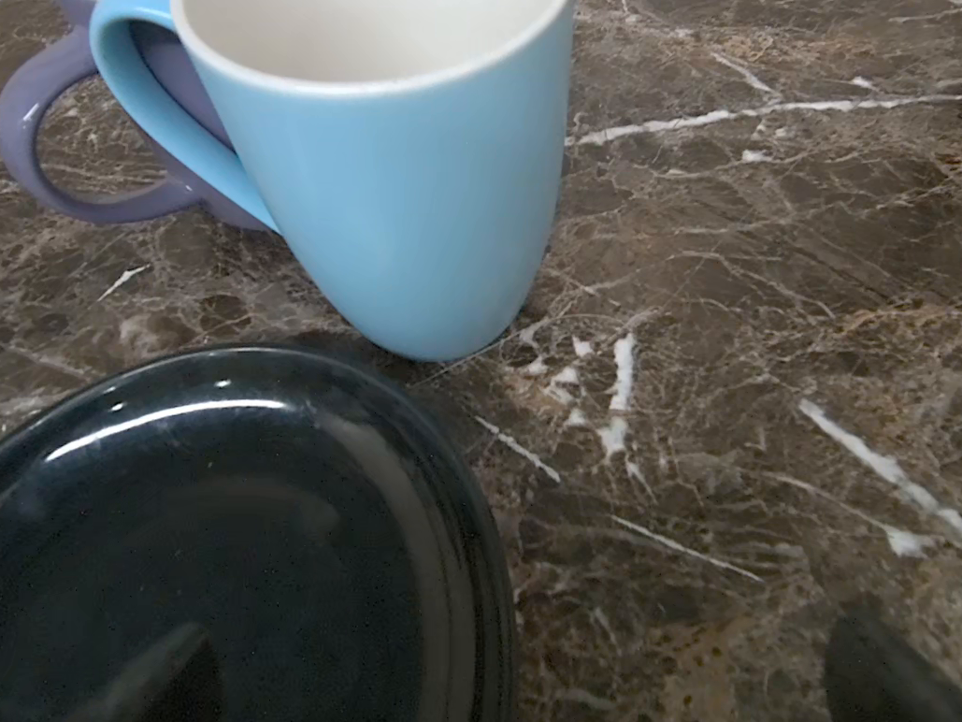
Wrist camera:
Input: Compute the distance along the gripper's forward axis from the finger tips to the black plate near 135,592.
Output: Looks like 4.4 cm.
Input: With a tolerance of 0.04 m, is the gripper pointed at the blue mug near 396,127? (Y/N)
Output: N
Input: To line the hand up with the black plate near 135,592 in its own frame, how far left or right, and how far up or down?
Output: The gripper should go 9.2 cm left and 4.0 cm down.
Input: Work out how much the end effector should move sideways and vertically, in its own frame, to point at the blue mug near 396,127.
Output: The sideways and vertical offset from the gripper's axis to the blue mug near 396,127 is 2.2 cm left and 6.2 cm up.
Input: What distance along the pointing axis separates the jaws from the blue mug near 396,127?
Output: Roughly 5.1 cm ahead of the tips.
